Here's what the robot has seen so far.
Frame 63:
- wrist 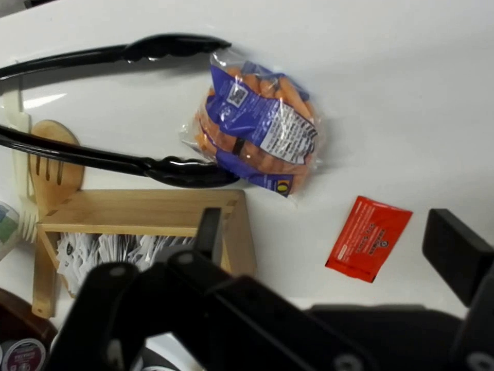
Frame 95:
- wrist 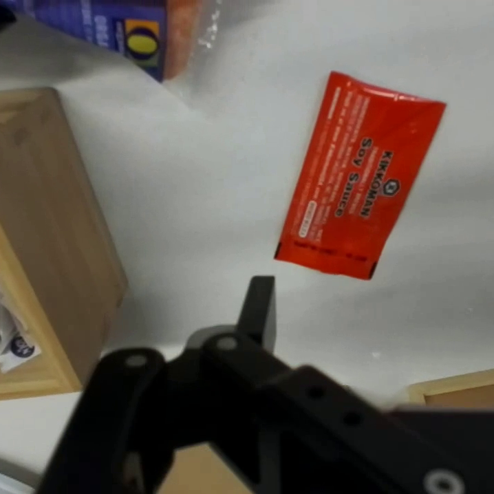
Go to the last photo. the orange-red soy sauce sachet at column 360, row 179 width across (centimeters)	4.5
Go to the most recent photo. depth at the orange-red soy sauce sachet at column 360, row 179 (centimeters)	20.0
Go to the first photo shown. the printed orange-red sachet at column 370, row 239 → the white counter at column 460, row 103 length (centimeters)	12.7
